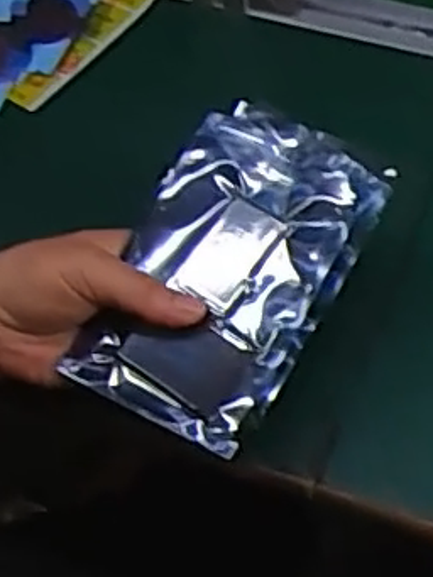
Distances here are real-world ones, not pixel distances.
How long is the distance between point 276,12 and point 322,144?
7.44 inches

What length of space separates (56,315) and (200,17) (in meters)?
0.278

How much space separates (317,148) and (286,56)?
174 mm

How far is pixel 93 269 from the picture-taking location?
445mm

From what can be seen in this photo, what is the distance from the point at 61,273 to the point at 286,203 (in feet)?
0.354

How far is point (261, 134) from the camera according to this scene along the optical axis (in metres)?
0.483

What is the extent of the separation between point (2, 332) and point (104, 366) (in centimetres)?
4.7

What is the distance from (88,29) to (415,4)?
8.23 inches

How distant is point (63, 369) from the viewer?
462 mm

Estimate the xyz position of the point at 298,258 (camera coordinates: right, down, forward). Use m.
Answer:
(0.038, -0.014, 0.462)

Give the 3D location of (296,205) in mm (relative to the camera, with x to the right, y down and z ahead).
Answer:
(38, -39, 465)

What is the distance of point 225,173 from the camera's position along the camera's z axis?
46.9cm

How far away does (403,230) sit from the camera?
1.766ft

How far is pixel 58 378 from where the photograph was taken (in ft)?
1.544

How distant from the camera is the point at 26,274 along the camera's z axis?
45.2cm

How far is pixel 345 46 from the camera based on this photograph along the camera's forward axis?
621 millimetres

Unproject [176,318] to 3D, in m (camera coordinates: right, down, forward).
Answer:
(-0.017, 0.013, 0.441)
